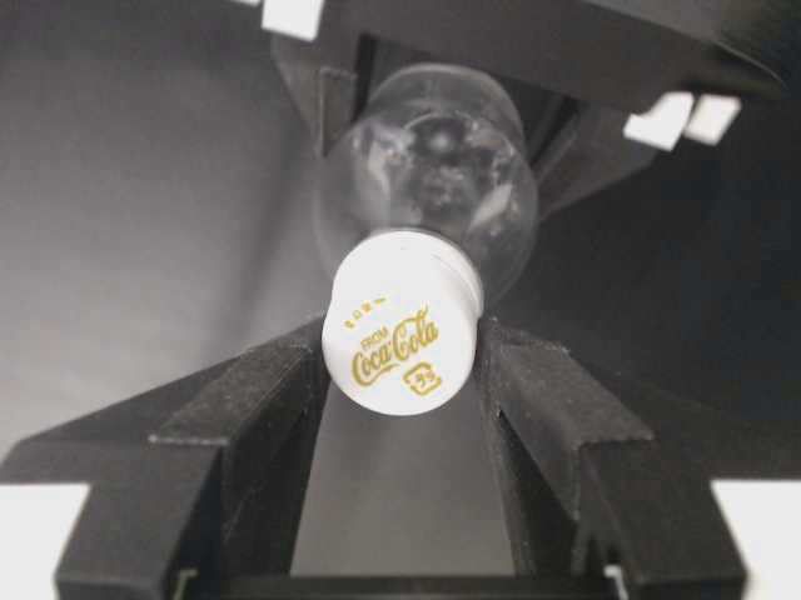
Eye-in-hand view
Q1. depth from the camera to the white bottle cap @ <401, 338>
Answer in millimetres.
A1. 140 millimetres

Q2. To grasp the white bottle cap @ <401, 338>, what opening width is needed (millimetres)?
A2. 26 millimetres

